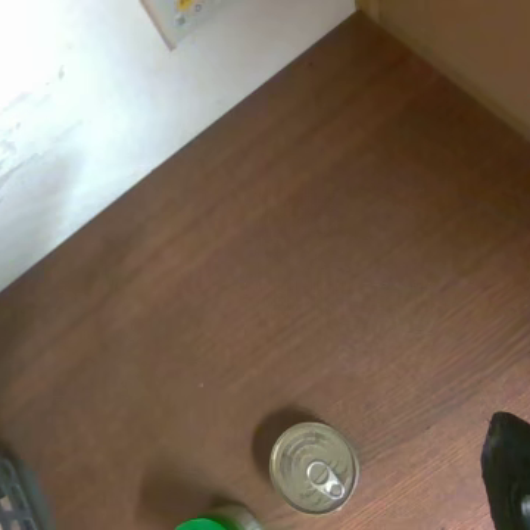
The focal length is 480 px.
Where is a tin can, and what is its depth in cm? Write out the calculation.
Position in the image: (314, 463)
Edges: (281, 435), (347, 500)
Span in pixels = √((347 - 281)² + (500 - 435)²) = 93 px
Actual span ≈ 7.5 cm
Distance = focal length · actual span / span in pixels = 480 · 7.5 / 93 = 38.7 cm
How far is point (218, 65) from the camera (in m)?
0.537
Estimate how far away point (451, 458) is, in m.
0.410
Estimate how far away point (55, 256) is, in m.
0.606
